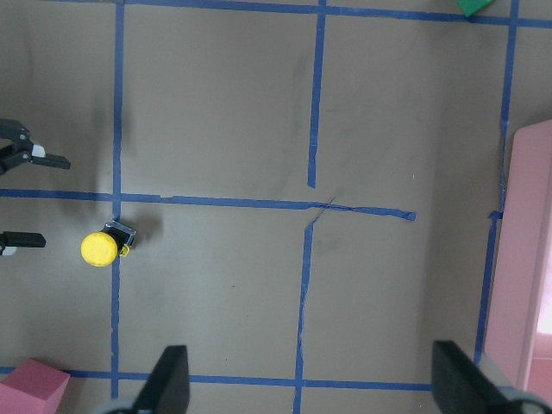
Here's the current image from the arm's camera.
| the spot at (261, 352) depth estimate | 52.3 centimetres. |
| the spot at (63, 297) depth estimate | 51.5 centimetres. |
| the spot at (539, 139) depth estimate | 44.3 centimetres. |
